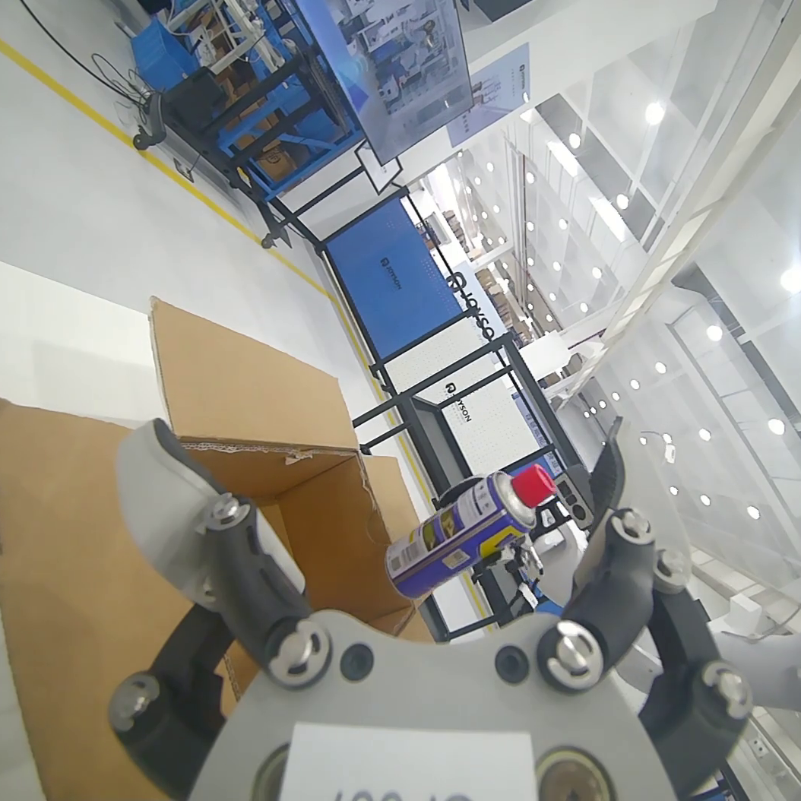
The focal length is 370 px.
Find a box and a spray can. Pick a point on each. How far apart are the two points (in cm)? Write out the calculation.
Box: at (77, 544), depth ≈ 15.6 cm
Spray can: at (469, 534), depth ≈ 34.1 cm
Offset in the image plane ≈ 20.4 cm
Depth offset = 34.1 − 15.6 = 18.5 cm
Straight-line distance = √(offset in the image plane² + depth offset²) = √(20.4² + 18.5²) = 27.5 cm
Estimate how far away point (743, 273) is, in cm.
423.0
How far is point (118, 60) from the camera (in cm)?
182.4
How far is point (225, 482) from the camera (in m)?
0.393
